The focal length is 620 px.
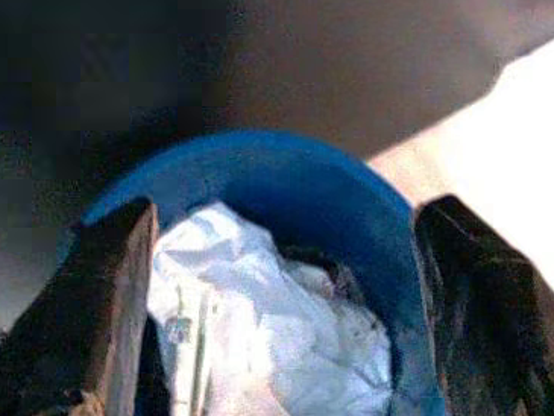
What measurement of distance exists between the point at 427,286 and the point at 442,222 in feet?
0.040

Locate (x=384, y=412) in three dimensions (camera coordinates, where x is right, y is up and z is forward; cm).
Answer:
(8.9, -16.9, 54.7)

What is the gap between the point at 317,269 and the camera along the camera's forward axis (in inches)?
23.33

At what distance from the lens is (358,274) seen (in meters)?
0.595

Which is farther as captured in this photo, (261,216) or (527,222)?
(527,222)

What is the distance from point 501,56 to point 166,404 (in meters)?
0.537

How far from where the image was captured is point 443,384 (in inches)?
3.89

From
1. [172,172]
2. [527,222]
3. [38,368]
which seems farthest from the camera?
[527,222]

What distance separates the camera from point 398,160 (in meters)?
0.783

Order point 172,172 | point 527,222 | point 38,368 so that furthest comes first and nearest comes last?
1. point 527,222
2. point 172,172
3. point 38,368

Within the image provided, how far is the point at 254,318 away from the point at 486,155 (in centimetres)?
39.1

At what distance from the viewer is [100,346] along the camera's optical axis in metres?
0.072

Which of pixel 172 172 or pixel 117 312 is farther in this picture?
pixel 172 172

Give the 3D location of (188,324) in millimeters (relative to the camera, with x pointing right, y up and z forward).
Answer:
(-79, -103, 564)

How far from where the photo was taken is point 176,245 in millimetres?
558

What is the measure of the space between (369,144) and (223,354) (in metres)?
0.314

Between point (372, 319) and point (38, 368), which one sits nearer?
point (38, 368)

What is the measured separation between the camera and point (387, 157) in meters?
0.785

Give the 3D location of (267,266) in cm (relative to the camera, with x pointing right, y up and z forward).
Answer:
(-0.9, -5.1, 56.5)

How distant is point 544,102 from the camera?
2.675 feet

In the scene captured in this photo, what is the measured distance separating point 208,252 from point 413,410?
0.212 meters

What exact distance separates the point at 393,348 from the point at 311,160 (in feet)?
0.630

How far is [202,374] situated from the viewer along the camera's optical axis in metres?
0.553
